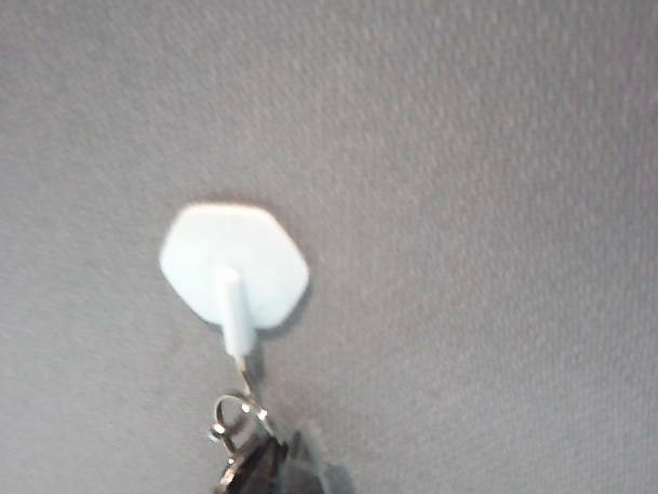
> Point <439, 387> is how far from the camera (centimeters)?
~11.1 cm
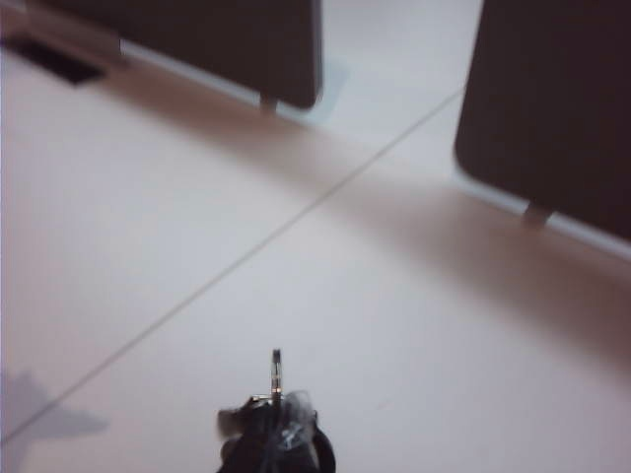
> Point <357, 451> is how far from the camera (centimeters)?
~31.3 cm
